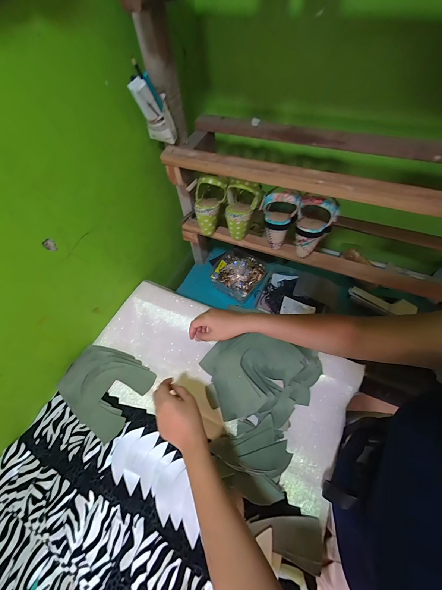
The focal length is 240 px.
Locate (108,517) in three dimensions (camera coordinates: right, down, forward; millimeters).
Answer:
(-201, 397, 429)

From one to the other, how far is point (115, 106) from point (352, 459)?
777mm

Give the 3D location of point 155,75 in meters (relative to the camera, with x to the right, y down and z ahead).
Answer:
(-0.128, -0.427, 0.467)

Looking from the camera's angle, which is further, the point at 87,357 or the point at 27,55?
the point at 87,357

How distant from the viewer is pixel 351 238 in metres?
0.86

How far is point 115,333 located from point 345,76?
966mm

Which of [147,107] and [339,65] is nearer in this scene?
[147,107]

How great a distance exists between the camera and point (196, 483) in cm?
32.9

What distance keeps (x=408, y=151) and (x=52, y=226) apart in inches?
26.91

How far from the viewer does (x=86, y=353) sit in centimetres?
59.0

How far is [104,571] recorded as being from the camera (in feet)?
1.29

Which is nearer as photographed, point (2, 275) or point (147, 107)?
point (2, 275)

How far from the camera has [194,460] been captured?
0.35m

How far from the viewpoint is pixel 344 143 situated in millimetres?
498

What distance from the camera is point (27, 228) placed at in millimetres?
398

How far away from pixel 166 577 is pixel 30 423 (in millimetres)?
397

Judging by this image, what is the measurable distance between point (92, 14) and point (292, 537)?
35.84 inches

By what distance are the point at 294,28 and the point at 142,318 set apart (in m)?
0.78

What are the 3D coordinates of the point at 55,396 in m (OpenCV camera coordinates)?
(-0.379, 0.232, 0.551)

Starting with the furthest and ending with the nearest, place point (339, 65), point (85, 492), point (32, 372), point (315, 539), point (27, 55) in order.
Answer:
point (339, 65), point (32, 372), point (85, 492), point (315, 539), point (27, 55)

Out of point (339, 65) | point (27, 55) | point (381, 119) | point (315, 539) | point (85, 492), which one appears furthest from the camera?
point (339, 65)

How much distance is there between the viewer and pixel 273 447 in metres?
0.48

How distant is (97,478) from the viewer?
45.8 cm
